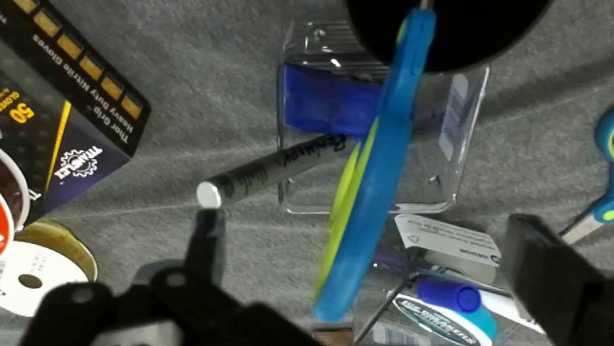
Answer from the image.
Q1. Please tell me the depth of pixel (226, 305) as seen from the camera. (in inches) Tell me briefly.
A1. Around 4.2 inches.

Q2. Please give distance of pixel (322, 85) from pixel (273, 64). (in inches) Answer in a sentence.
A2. They're about 3.0 inches apart.

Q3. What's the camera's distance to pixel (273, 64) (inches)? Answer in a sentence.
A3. It's roughly 13.3 inches from the lens.

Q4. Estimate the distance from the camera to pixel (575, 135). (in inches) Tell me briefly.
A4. About 14.8 inches from the camera.

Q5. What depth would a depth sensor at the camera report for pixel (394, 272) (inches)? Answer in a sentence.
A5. It's 14.9 inches away.

